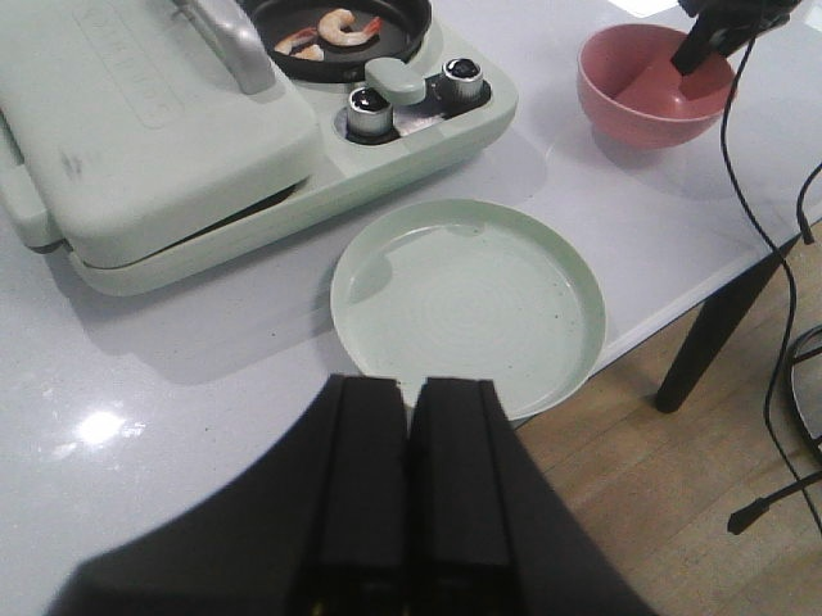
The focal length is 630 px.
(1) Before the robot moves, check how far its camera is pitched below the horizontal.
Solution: 55 deg
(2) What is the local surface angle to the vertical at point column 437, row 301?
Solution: 90 deg
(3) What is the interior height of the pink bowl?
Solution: 50mm
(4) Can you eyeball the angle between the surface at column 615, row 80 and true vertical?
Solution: 22 deg
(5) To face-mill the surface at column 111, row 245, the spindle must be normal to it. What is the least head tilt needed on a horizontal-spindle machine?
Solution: 9 deg
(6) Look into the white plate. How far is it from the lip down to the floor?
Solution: 15mm
